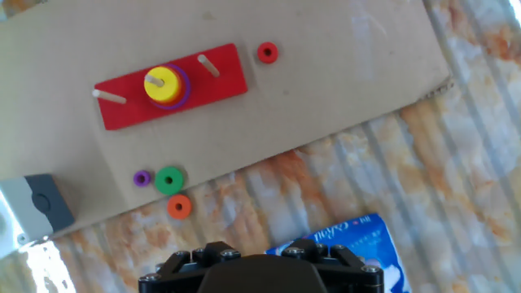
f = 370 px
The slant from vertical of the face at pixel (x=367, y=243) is 81°.
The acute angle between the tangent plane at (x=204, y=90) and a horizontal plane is 2°.
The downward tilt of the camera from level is 85°.
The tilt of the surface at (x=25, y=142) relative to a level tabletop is 1°.
